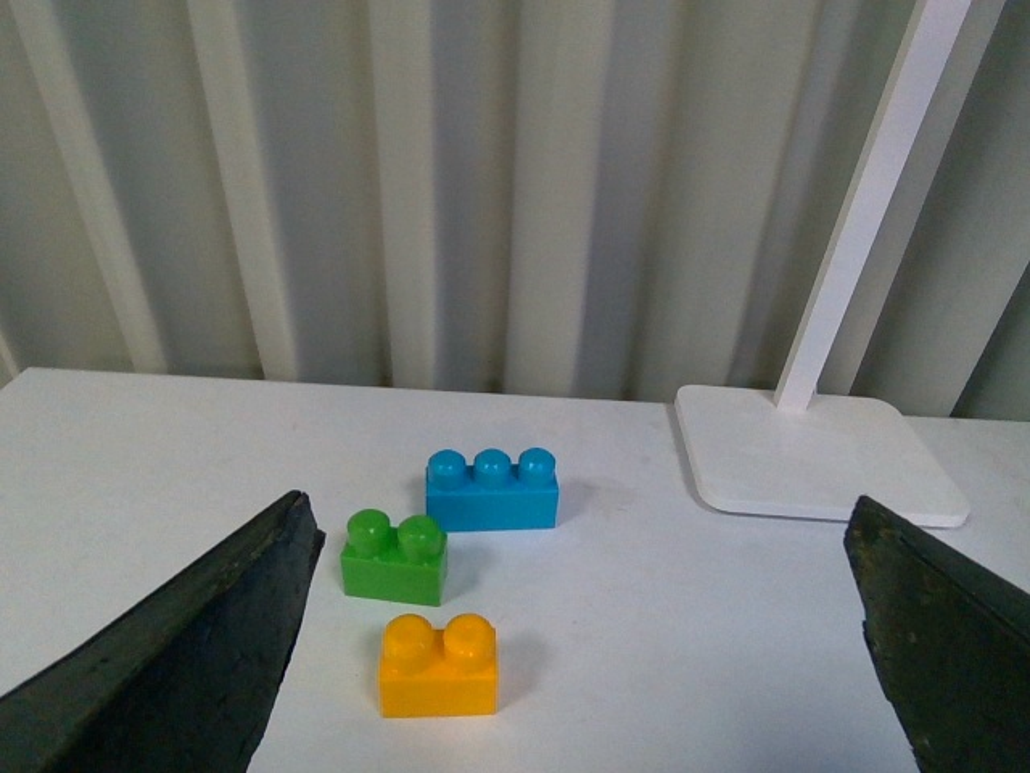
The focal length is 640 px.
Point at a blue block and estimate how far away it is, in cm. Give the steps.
Location: (491, 495)
Opposite edges: (426, 491), (557, 488)
Apparent size = sqrt((557 - 426)^2 + (491 - 488)^2) = 131 px
Real size: about 9.4 cm
Depth = focal length * real size / apparent size = 640 * 9.4 / 131 = 45.9 cm
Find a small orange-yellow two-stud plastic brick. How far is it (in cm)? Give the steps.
Location: (435, 672)
Opposite edges: (380, 665), (496, 665)
Apparent size = 496 - 380 = 116 px
Real size: about 6.1 cm
Depth = focal length * real size / apparent size = 640 * 6.1 / 116 = 33.7 cm
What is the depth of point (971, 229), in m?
0.588
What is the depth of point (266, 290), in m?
0.638
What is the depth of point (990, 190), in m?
0.569
